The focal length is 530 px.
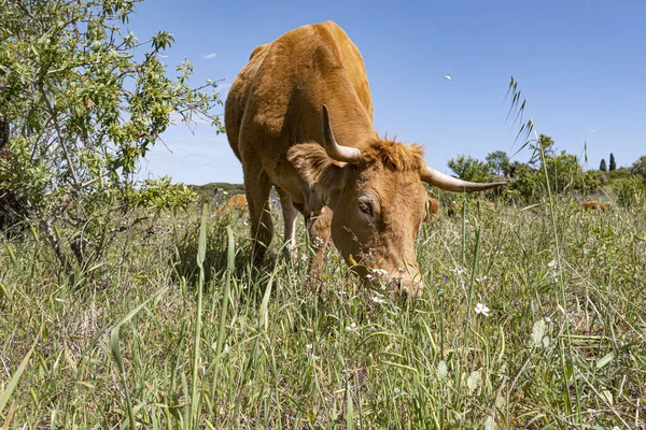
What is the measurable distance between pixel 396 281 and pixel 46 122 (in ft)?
8.72

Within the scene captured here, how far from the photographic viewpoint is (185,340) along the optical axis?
8.21 feet

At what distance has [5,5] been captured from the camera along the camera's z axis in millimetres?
3828

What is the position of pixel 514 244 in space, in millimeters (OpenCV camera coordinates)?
(1477, 229, 4090)

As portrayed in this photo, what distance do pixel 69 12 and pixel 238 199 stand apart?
8771 millimetres

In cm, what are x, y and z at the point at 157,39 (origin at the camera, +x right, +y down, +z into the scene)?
(-125, -133, 401)

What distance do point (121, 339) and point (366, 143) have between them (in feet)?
7.55

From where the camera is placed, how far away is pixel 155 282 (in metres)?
3.59

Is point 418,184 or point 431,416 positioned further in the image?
point 418,184

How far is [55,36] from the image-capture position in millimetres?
3594

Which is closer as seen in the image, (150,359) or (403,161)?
(150,359)

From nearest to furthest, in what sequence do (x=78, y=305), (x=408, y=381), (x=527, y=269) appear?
(x=408, y=381)
(x=527, y=269)
(x=78, y=305)

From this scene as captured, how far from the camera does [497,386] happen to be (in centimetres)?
199

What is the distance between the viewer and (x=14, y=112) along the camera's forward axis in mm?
3693

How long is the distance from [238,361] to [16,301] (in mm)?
1476

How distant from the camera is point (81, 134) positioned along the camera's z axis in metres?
3.91

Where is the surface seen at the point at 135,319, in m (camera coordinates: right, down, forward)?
(-0.89, 0.50, 2.52)

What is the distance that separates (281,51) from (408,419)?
14.8ft

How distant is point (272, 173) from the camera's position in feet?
16.8

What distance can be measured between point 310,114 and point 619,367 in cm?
345

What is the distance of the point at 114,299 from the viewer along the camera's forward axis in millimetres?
3006

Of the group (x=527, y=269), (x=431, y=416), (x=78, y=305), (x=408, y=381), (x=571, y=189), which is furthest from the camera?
(x=571, y=189)

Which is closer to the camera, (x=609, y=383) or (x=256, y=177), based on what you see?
(x=609, y=383)
